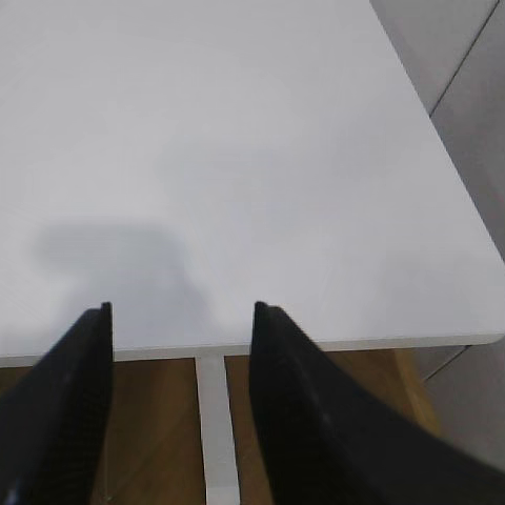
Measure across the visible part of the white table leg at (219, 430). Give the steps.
True size ≈ 6.4 cm
Edge pixels: (201, 432), (232, 429)
Size in pixels = √((232 − 201)² + (432 − 429)²) = 31 px
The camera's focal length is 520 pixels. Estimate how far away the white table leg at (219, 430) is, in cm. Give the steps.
Depth = focal length × true size ÷ size in pixels = 520 × 6.4 ÷ 31 = 107.4 cm
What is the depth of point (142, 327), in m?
0.334
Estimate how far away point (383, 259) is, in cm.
37.9
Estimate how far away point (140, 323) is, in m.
0.336
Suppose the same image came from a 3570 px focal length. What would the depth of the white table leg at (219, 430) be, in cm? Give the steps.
Depth = focal length × true size ÷ size in pixels = 3570 × 6.4 ÷ 31 = 737.0 cm
